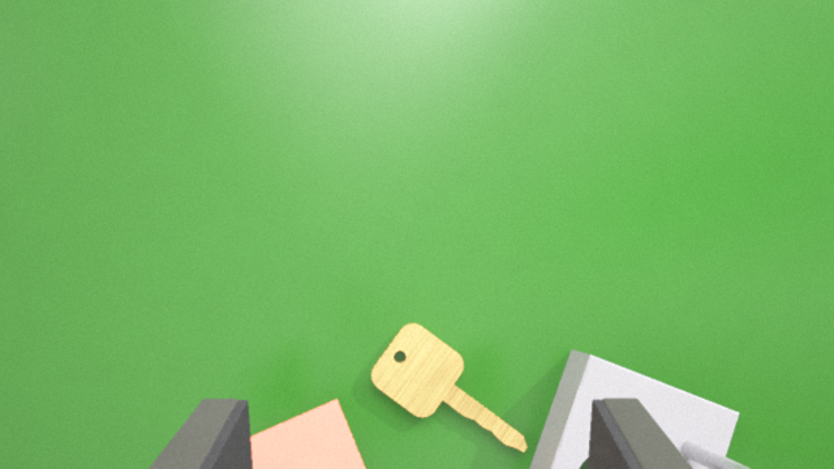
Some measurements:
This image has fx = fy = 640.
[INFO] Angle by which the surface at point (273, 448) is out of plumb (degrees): 90
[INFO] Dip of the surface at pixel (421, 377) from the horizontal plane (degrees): 0
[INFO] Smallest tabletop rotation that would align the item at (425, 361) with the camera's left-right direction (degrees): 36
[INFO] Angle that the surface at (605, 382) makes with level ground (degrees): 0
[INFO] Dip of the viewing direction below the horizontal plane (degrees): 83
